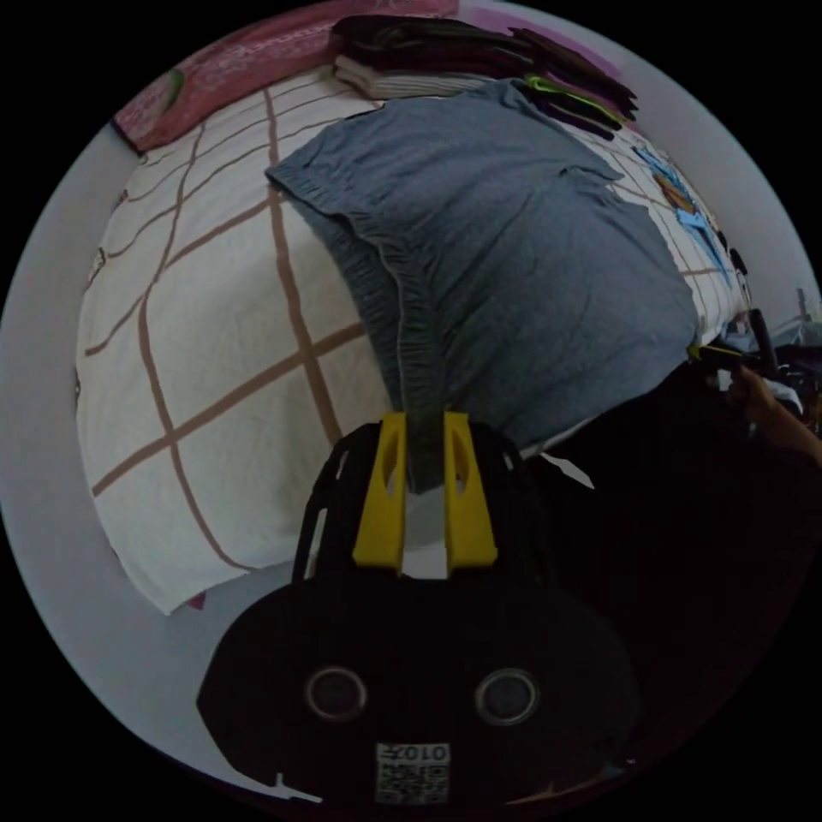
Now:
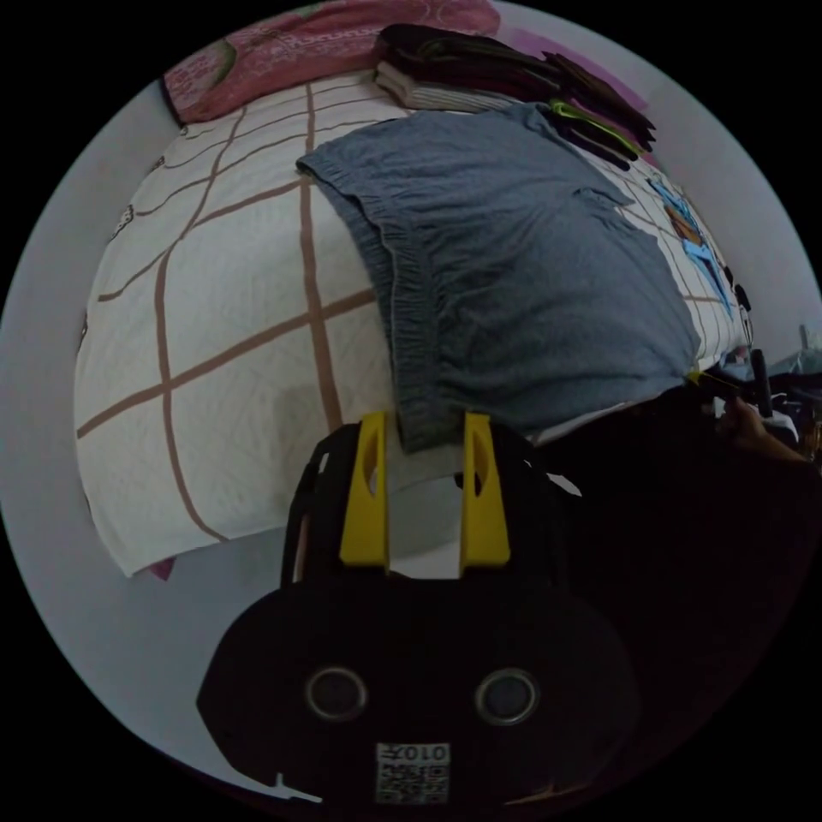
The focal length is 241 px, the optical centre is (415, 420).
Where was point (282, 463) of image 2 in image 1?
[299, 503]
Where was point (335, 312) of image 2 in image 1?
[326, 349]
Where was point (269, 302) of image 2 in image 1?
[257, 343]
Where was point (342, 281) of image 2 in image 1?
[328, 313]
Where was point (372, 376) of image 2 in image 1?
[374, 411]
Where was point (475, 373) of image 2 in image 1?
[478, 397]
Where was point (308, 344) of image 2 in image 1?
[305, 385]
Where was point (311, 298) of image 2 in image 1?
[299, 334]
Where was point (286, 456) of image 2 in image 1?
[302, 496]
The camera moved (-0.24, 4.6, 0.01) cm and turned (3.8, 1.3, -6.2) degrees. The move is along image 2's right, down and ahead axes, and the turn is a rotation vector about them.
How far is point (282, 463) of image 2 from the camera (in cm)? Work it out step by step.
Same point in image 1: (299, 503)
Lens distortion: too large to triangulate
Depth ≈ 22.8 cm
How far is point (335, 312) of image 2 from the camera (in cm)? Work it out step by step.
Same point in image 1: (326, 349)
Lens distortion: too large to triangulate
Depth ≈ 23.1 cm
